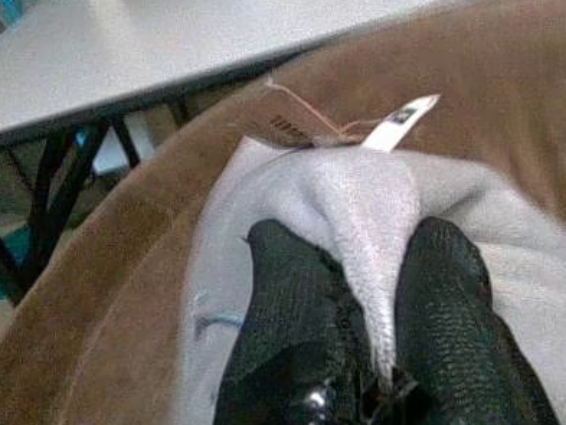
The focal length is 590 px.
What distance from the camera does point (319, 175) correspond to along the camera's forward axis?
0.09 meters

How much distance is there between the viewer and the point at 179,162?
0.43 metres

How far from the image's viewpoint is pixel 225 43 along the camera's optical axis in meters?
0.58

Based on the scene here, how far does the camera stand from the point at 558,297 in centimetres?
11.2

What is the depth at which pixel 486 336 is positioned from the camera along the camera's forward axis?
0.06 m

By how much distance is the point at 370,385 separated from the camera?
2.45 inches

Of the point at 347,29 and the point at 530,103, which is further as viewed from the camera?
the point at 347,29

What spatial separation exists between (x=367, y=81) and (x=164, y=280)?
20.9 centimetres

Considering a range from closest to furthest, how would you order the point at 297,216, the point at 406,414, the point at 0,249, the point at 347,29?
the point at 406,414 → the point at 297,216 → the point at 347,29 → the point at 0,249

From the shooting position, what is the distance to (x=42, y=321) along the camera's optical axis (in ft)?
1.22

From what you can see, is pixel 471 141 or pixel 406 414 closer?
pixel 406 414

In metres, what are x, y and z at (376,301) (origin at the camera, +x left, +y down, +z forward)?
(-0.011, 0.010, 0.068)

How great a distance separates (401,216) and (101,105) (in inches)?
20.20

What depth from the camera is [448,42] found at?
44.3cm

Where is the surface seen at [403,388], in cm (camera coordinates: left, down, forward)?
(-1.3, 1.8, 6.1)

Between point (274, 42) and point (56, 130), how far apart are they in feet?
0.73

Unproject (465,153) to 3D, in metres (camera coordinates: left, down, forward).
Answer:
(-0.134, -0.043, 0.414)

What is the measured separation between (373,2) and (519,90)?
8.13 inches

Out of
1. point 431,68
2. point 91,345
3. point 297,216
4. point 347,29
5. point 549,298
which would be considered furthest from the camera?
point 347,29

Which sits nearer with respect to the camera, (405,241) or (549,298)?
(405,241)

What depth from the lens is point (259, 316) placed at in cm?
6.8

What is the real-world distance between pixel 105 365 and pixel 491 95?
0.32 m

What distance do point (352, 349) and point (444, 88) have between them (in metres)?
0.39
